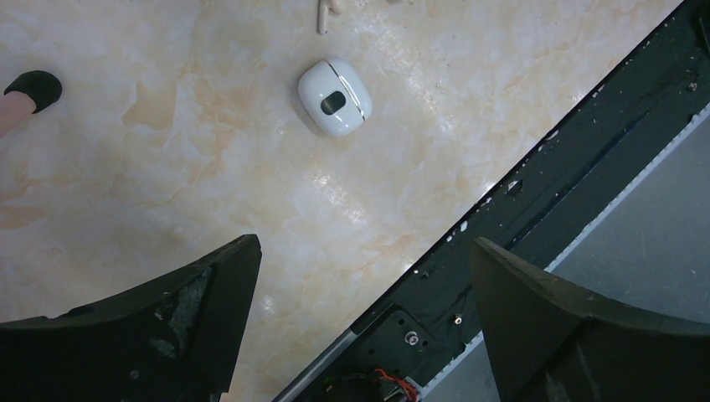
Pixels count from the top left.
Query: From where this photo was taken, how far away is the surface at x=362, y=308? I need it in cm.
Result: approximately 34.1 centimeters
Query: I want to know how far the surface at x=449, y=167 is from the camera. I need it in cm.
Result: approximately 32.8 centimeters
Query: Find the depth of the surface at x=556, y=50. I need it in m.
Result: approximately 0.329 meters
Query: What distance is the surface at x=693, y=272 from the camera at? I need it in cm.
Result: approximately 46.9 centimeters
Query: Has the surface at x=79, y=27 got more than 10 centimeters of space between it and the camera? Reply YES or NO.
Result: YES
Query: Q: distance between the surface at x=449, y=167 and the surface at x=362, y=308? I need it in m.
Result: approximately 0.154 meters
